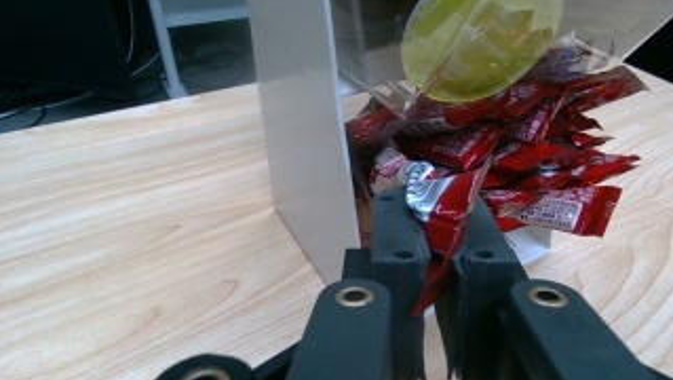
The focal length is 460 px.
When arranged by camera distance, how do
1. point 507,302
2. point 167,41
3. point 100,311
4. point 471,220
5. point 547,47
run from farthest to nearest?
1. point 167,41
2. point 100,311
3. point 547,47
4. point 471,220
5. point 507,302

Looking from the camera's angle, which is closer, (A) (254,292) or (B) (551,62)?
(B) (551,62)

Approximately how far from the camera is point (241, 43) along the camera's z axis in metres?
2.200

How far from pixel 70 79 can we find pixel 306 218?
1601 mm

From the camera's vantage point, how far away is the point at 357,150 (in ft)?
0.627

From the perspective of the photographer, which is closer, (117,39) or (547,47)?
(547,47)

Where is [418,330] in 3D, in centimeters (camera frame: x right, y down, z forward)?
(1.5, 2.6, 8.4)

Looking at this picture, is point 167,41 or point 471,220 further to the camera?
point 167,41

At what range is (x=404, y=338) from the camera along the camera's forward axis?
8.3 centimetres

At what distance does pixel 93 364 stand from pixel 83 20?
1.467 m

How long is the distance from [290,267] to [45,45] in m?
1.578

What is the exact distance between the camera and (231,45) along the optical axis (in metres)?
2.181

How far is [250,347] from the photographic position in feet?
0.774

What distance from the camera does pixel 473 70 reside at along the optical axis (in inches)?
5.91

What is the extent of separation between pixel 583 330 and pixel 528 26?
11.2 cm

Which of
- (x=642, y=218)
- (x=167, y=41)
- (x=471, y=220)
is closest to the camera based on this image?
(x=471, y=220)

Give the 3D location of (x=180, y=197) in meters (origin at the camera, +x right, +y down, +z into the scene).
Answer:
(-0.108, 0.005, 0.331)

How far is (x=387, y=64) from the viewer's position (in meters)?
0.161

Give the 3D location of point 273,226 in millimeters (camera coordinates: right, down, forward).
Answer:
(-41, 24, 306)

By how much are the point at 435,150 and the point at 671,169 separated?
291 millimetres

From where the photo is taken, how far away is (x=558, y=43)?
0.512 feet

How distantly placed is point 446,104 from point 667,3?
0.297 ft

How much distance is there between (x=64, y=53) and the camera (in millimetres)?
1510
